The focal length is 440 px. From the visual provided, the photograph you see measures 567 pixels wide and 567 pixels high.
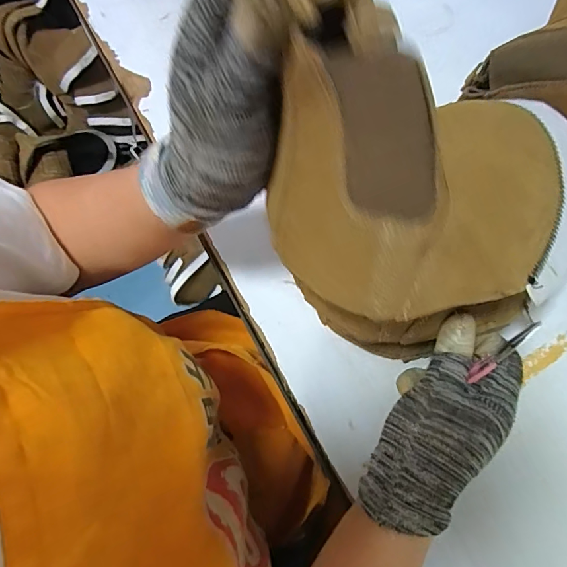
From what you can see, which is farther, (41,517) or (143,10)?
(143,10)

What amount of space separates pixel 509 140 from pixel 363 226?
146mm

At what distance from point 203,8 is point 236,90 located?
3.9 cm

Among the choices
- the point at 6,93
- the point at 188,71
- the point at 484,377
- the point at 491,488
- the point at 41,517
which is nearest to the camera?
the point at 41,517

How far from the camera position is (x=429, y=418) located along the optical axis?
253 millimetres

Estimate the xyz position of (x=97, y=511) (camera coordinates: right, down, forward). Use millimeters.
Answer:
(-83, 102, 213)

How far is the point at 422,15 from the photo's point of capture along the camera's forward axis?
0.490m

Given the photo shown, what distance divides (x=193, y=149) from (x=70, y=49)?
1226 mm

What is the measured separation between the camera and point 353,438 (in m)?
0.336

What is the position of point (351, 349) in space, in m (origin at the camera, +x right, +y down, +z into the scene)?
(0.057, 0.053, 0.360)

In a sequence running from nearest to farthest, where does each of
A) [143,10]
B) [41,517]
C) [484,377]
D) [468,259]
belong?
[41,517]
[468,259]
[484,377]
[143,10]

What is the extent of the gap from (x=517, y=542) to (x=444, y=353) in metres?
0.147

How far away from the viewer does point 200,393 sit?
32.3cm

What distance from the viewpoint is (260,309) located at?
15.14 inches

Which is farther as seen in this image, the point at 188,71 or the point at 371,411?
the point at 371,411

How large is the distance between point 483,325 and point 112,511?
0.793 feet

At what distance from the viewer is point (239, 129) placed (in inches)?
8.30

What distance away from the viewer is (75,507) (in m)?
0.205

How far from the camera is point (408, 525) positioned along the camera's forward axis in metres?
0.245

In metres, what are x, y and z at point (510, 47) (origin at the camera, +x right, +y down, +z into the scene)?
(0.180, -0.187, 0.326)

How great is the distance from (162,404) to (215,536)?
8.2 centimetres

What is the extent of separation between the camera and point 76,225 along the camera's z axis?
33.6 centimetres

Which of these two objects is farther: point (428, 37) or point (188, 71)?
point (428, 37)
